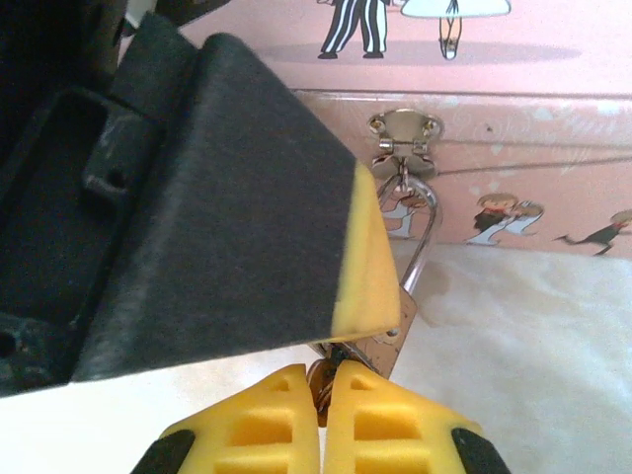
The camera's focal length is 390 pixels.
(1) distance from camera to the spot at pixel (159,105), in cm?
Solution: ~6.3 centimetres
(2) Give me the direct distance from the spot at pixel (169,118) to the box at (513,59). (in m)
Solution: ~0.105 metres
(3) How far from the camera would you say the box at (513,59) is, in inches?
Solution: ~4.6 inches
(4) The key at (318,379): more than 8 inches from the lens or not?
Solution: No
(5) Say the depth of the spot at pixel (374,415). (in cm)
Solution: ~7.1 centimetres
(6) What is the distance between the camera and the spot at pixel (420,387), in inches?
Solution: ~6.0 inches
